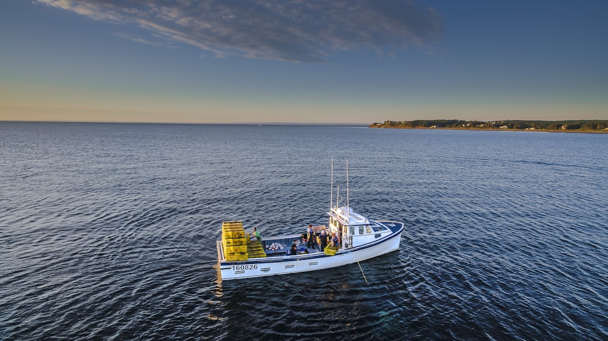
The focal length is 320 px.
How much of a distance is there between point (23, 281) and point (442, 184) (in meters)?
59.5

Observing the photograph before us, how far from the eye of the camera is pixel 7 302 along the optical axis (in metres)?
21.0

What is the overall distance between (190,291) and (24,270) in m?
14.0

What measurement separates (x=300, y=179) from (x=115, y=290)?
42181mm

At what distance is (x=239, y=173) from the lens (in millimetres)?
68750

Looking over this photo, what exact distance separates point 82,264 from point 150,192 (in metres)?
24.2

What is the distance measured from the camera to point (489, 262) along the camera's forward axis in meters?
28.7

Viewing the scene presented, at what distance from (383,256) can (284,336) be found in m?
14.0

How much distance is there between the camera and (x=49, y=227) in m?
34.2

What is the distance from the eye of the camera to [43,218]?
36906mm

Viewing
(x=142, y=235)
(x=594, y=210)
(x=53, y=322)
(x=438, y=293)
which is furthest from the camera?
(x=594, y=210)

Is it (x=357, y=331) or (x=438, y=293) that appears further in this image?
(x=438, y=293)

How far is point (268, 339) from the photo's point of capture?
1867cm

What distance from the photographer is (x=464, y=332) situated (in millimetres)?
19656

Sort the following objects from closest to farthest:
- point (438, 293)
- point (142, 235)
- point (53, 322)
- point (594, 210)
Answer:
1. point (53, 322)
2. point (438, 293)
3. point (142, 235)
4. point (594, 210)

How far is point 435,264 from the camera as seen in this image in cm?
2825

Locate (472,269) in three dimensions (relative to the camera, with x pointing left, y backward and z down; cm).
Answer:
(-1459, -2736, 863)

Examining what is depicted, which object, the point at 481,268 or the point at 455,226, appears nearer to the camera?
the point at 481,268

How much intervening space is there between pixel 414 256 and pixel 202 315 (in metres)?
19.4

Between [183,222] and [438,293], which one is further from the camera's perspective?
[183,222]

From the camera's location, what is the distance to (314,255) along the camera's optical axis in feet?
85.8

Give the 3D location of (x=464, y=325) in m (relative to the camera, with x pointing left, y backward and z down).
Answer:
(-10.29, -20.25, 9.98)

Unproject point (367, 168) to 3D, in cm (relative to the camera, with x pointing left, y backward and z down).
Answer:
(-1574, -7812, -38)
